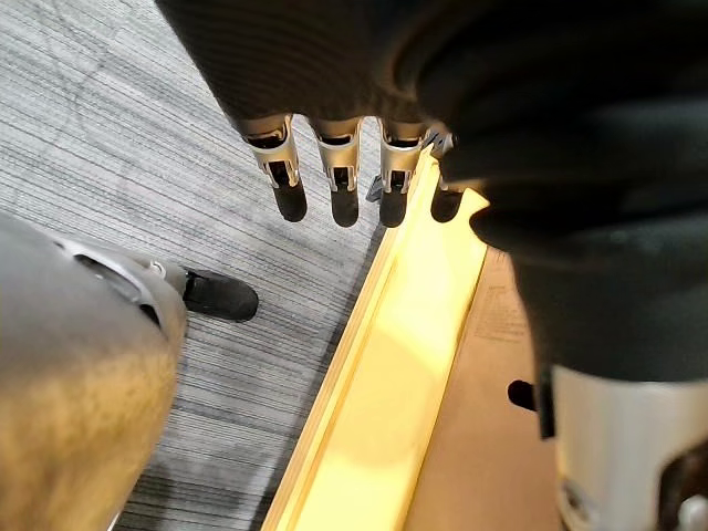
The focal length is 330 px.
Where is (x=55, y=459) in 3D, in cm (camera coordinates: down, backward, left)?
(6.3, -11.2, 10.5)

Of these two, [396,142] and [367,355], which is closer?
[396,142]

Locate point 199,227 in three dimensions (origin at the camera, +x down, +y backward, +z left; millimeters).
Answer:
(-73, -511, 252)

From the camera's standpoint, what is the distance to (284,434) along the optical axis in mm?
549

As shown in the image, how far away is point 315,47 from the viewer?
61mm

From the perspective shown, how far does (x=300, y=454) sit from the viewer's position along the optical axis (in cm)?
39.3

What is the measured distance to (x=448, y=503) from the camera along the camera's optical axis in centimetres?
37.1

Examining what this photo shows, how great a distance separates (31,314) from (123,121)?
0.489 metres

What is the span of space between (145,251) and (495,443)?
52.0cm

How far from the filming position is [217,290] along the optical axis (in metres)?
0.502

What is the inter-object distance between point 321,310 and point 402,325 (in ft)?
0.657

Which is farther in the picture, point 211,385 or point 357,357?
point 211,385

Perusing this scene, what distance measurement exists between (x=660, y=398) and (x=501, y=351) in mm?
371

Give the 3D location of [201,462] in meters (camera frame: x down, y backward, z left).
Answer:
(0.279, -0.497, 0.241)

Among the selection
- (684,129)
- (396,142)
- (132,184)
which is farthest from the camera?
(132,184)

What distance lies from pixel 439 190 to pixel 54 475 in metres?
0.176

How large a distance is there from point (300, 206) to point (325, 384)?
12.09 inches

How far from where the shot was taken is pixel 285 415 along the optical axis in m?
0.551

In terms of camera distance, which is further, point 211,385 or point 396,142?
point 211,385

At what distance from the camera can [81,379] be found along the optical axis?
0.128 meters

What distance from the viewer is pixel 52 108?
1.484 feet

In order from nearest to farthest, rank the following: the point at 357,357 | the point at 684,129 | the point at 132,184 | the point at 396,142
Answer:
the point at 684,129, the point at 396,142, the point at 357,357, the point at 132,184

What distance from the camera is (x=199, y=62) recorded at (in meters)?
0.069
